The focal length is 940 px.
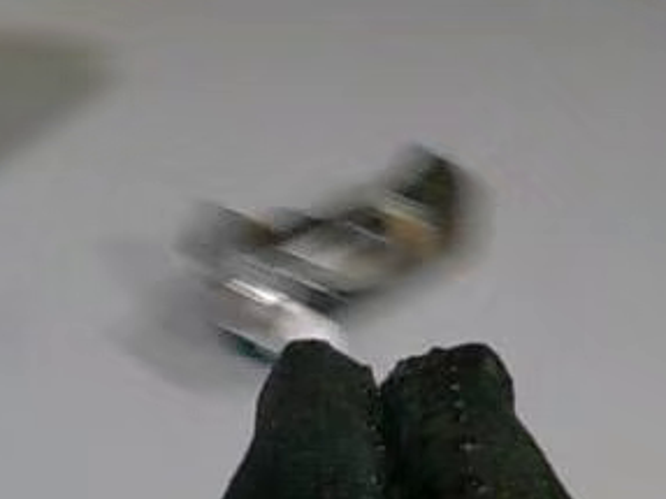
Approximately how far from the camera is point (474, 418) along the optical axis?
78 millimetres

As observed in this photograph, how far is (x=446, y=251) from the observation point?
31.6 cm

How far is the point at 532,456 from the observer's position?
2.98 inches

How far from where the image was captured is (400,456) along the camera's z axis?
8.1 centimetres

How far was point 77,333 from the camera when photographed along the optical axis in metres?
0.262

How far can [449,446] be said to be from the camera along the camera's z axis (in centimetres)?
7.6

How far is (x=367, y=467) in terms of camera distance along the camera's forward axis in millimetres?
73

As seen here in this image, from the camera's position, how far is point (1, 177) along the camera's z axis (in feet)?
1.072

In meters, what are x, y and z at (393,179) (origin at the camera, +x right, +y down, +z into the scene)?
(0.023, -0.026, 0.364)

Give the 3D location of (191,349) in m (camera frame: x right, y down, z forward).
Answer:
(-0.040, 0.028, 0.263)

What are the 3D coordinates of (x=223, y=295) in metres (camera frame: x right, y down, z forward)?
(-0.030, 0.013, 0.261)

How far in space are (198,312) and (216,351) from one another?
0.019 metres

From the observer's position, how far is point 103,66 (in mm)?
415
